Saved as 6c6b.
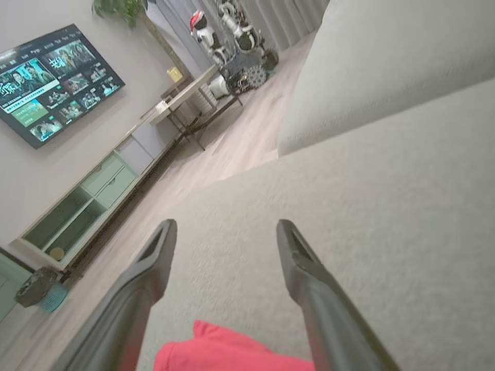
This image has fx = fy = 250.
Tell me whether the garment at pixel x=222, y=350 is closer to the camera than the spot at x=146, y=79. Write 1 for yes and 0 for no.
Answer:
1
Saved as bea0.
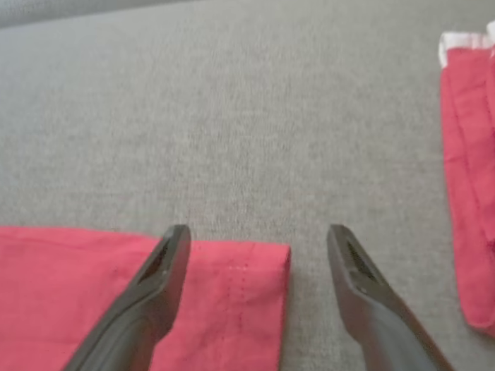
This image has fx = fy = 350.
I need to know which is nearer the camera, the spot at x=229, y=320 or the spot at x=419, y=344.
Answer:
The spot at x=419, y=344.
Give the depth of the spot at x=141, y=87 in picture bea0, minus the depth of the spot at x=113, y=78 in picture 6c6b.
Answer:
-240 cm.
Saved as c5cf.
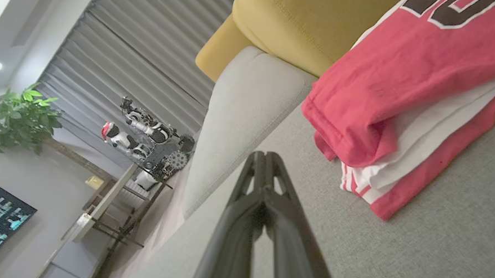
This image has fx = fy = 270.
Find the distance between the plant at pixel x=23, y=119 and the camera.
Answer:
292 cm.
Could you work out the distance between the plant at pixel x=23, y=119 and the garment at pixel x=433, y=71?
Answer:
369 cm.
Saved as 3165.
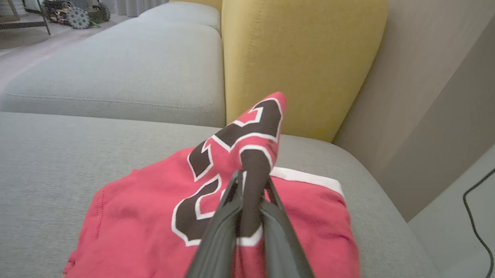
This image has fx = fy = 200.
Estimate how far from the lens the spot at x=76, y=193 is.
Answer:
22 cm.
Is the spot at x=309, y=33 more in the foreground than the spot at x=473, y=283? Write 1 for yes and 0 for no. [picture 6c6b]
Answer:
0
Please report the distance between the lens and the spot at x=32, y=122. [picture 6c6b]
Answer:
199 cm.
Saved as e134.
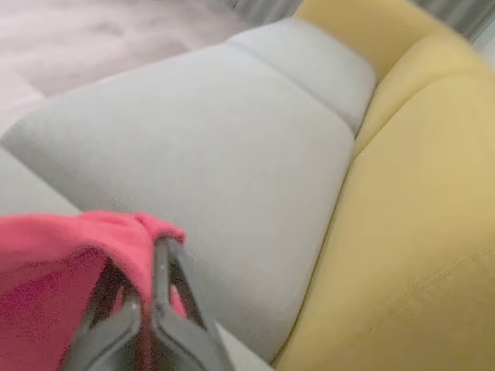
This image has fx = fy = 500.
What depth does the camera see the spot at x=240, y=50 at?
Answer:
167 cm.
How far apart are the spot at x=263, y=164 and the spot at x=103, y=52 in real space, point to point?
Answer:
119 cm.
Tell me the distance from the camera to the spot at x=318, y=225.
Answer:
104 cm.
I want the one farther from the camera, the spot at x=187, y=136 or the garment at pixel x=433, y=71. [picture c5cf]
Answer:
The spot at x=187, y=136.
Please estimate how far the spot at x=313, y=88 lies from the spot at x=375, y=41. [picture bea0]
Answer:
5 cm.
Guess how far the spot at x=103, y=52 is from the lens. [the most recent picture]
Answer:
197 cm.
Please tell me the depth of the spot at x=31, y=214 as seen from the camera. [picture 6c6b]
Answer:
186 cm.
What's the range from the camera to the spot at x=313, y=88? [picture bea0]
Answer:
18 cm.
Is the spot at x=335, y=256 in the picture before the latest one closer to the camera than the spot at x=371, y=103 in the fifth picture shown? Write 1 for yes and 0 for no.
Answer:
1
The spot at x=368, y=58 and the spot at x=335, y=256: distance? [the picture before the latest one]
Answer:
43 cm.
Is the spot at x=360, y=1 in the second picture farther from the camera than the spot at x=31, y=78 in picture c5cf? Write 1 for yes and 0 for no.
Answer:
0
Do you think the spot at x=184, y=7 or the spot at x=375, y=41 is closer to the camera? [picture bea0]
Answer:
The spot at x=375, y=41.
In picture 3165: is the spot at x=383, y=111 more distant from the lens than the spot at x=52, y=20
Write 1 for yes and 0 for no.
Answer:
0
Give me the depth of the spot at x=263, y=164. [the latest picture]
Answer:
108 cm.
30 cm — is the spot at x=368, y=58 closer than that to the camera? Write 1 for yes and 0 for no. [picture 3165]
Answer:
0
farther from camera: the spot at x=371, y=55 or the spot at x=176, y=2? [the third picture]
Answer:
The spot at x=176, y=2.
